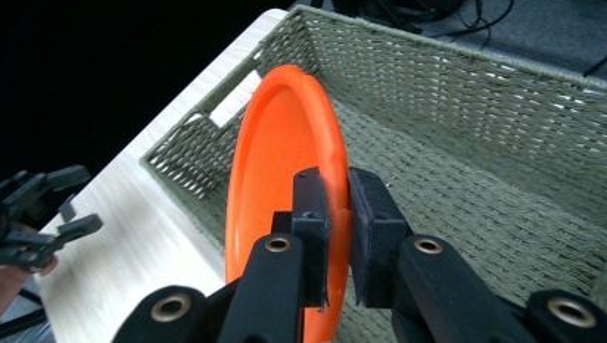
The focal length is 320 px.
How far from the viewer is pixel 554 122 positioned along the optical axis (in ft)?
0.865

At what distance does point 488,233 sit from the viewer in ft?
0.996

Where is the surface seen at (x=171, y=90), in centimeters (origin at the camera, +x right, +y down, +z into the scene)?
(-45.1, -27.8, 108.8)

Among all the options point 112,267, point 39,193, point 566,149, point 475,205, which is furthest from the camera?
point 112,267

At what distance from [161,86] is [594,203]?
1097 millimetres

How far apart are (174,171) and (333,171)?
0.325m

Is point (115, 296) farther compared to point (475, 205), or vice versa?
point (115, 296)

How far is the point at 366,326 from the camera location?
29.9 cm

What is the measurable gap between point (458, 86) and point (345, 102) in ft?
0.528

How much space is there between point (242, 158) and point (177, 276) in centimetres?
24.6

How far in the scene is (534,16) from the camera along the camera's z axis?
1305 millimetres

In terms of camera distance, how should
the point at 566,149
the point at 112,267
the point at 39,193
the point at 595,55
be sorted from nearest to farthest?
the point at 566,149 < the point at 39,193 < the point at 112,267 < the point at 595,55

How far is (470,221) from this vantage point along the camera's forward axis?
1.026 feet

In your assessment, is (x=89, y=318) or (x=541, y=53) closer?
(x=89, y=318)

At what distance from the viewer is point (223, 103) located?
21.03 inches

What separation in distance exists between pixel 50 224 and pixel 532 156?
697 mm

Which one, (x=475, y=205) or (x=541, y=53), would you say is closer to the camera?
(x=475, y=205)

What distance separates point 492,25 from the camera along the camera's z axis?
1.343 m

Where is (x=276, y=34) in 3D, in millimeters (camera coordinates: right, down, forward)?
(-33, -166, 384)

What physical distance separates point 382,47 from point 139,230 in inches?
15.98

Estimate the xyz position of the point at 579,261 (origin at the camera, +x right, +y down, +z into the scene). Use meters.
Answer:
(0.233, 0.076, 0.271)

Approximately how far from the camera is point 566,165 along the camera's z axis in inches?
11.38

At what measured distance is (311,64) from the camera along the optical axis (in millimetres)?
447
